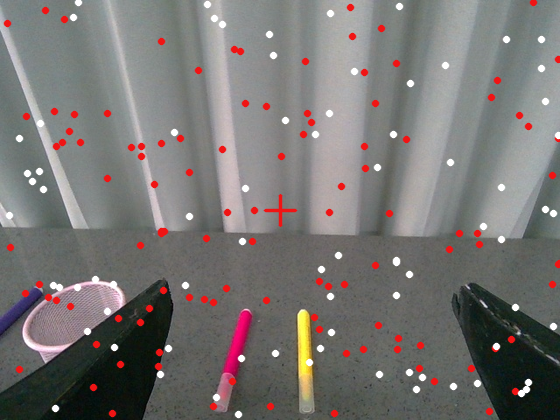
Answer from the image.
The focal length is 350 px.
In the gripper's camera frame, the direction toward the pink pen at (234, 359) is down.
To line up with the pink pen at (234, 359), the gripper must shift left.
